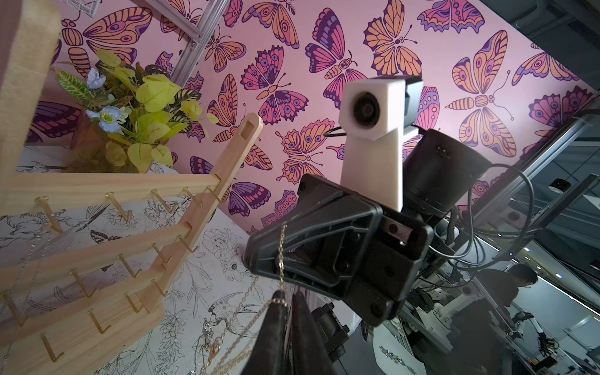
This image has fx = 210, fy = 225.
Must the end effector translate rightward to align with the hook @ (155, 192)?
Nope
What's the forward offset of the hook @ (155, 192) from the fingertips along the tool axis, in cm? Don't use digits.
Thirteen centimetres
